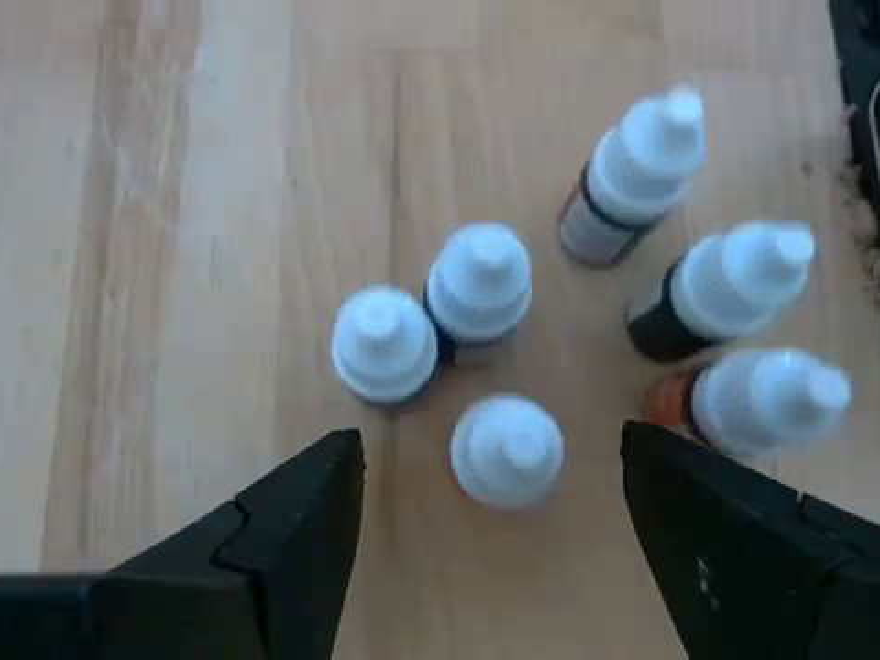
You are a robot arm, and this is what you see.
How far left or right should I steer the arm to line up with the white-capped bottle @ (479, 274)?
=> Left by 3mm
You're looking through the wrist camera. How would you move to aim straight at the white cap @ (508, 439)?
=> Right by 0mm, up by 13mm
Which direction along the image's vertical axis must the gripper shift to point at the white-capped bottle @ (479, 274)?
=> Up
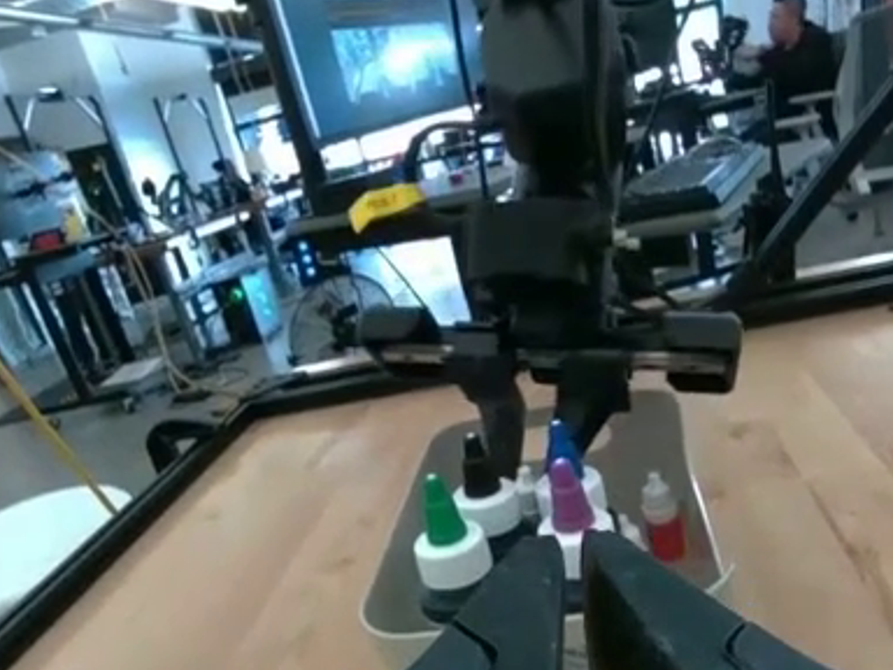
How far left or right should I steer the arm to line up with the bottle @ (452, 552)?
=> Left by 25mm
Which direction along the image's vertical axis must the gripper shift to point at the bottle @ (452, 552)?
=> Down
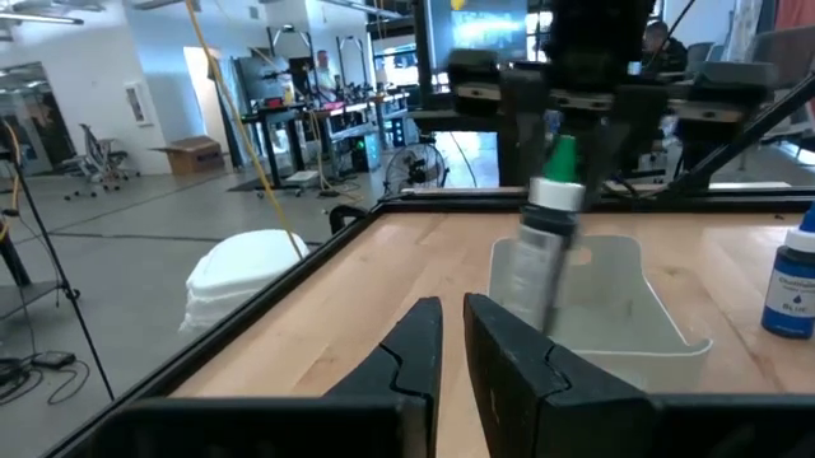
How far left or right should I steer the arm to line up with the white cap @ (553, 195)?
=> Right by 68mm
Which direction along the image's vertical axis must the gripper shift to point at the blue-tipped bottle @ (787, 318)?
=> Down
